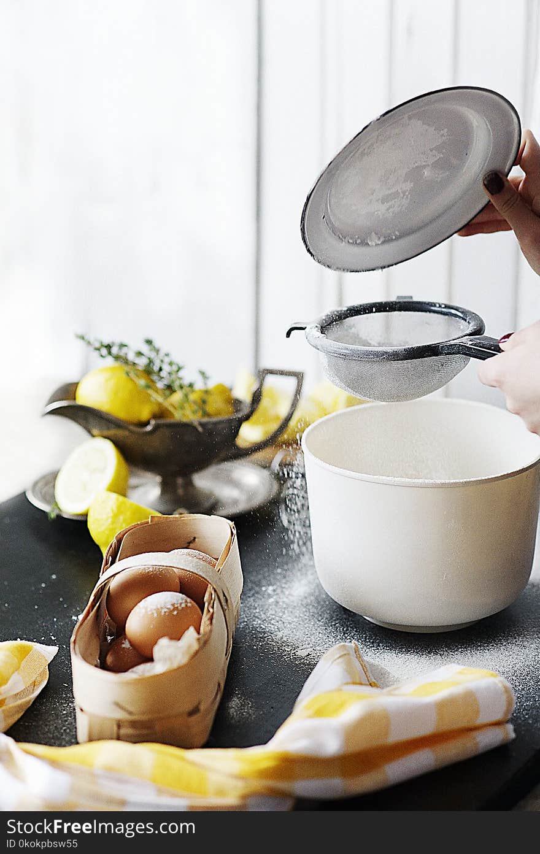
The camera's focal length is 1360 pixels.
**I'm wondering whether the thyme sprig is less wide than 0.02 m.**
no

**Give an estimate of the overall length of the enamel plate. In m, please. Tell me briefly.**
Measured end to end, the enamel plate is approximately 0.19 m.

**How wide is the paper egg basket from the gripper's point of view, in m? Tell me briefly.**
The span of the paper egg basket from edge to edge is 0.11 m.

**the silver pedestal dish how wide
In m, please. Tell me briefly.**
The real width of the silver pedestal dish is roughly 0.08 m.

